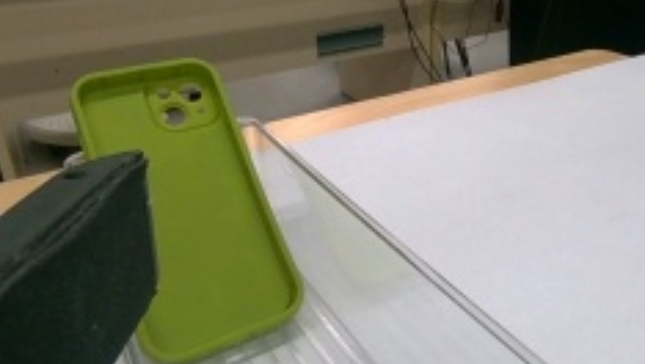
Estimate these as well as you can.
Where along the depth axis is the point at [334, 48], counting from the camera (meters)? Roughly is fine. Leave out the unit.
1.67
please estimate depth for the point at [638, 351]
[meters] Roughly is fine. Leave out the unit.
0.26
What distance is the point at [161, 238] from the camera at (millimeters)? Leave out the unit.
293
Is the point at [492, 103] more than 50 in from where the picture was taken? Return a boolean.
False
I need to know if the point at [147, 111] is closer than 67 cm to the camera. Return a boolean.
True
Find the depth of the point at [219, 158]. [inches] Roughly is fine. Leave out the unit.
12
